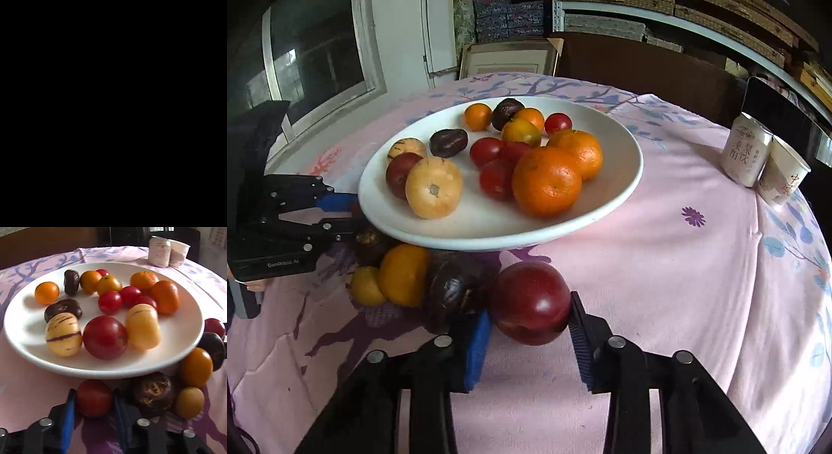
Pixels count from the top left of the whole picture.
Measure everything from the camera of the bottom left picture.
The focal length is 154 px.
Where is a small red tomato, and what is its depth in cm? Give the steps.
Location: (94, 397)
Edges: (77, 398), (112, 398)
Size in pixels = 112 − 77 = 35 px
Actual size ≈ 2.5 cm
Depth = focal length × actual size ÷ size in pixels = 154 × 2.5 ÷ 35 = 11.0 cm
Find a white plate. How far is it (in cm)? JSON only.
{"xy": [21, 331], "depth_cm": 15.7}
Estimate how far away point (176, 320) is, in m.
0.17
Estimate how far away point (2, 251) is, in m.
0.72
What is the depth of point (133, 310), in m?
0.13
